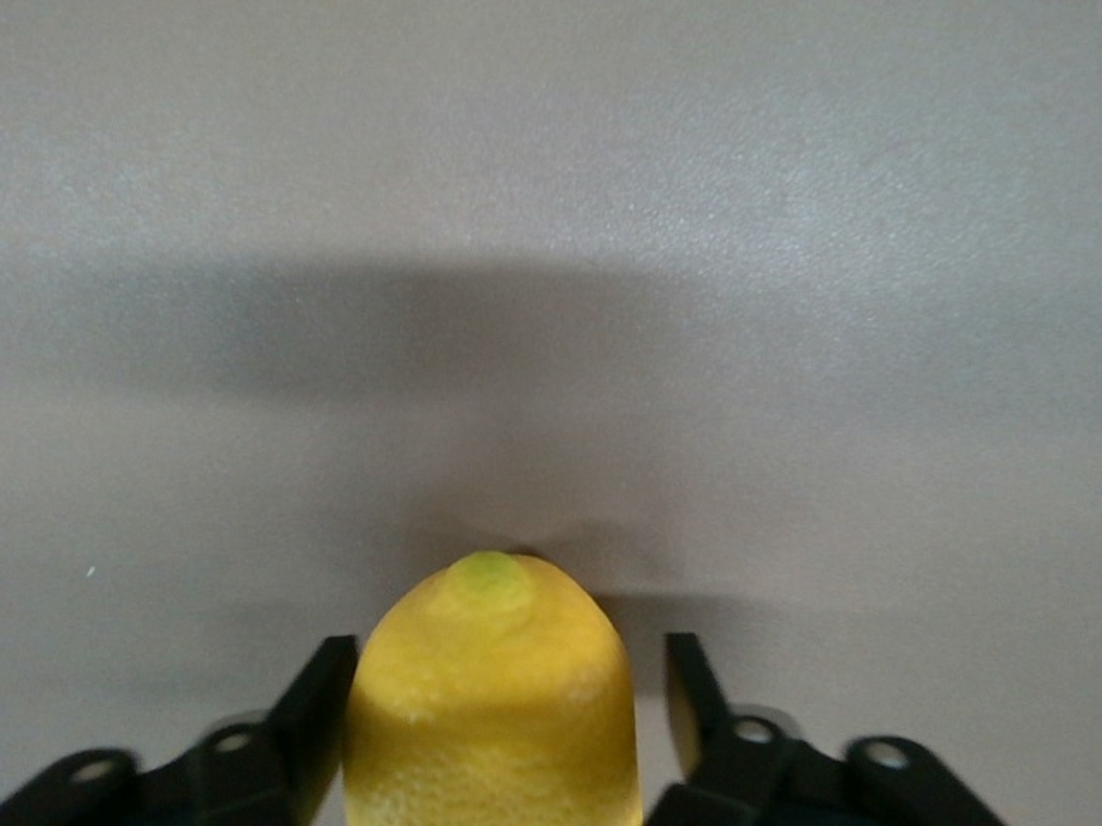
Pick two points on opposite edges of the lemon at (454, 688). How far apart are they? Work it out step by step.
Actual span ≈ 5.6 cm
Endpoints: (353, 688), (631, 688)
Span in pixels = 631 - 353 = 278 px
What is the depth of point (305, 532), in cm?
16.9
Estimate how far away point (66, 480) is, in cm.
17.0
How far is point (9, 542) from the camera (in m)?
0.174
